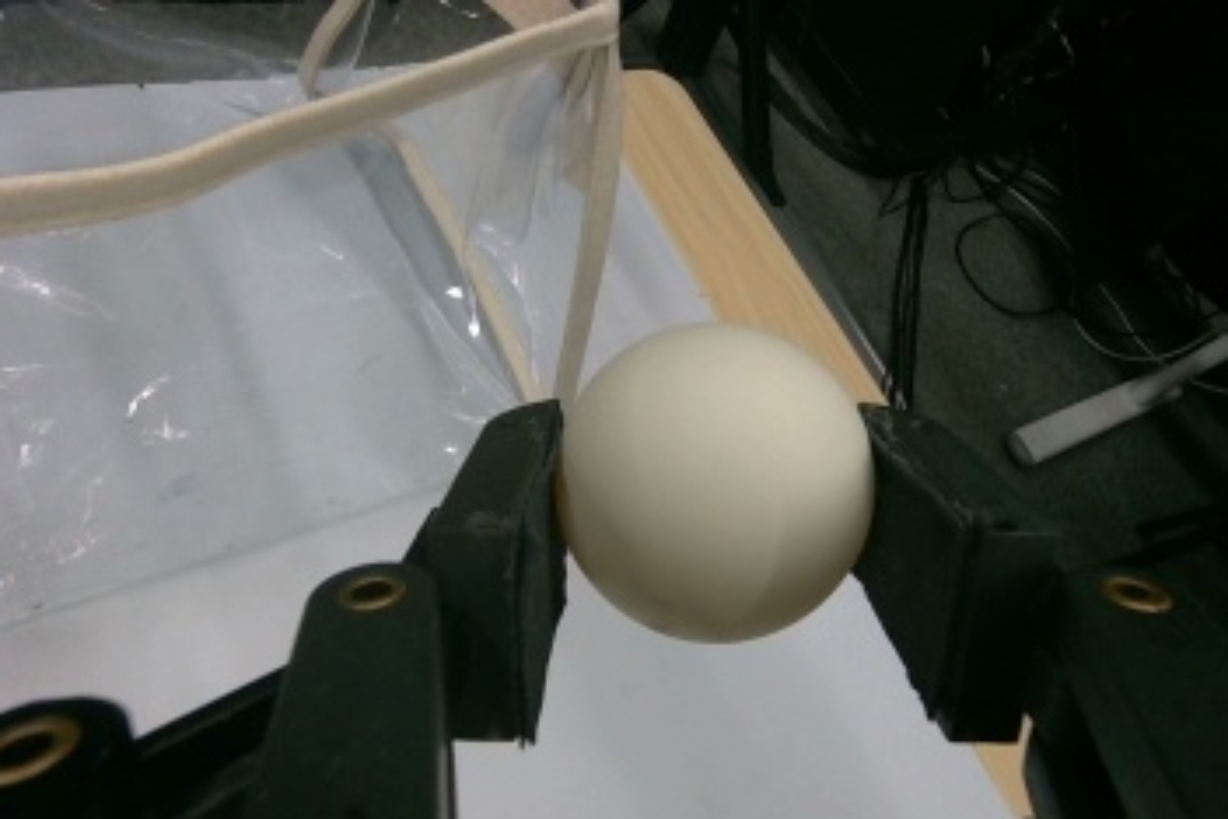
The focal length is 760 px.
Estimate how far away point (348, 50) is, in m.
0.362
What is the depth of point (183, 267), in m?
0.356
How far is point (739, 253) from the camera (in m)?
0.498
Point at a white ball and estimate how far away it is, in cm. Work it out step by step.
Pixel: (715, 463)
Opposite edges: (561, 483), (872, 483)
Size in pixels = 872 - 561 = 311 px
True size ≈ 3.7 cm
Distance from the camera = focal length * true size / size in pixels = 760 * 3.7 / 311 = 9.0 cm
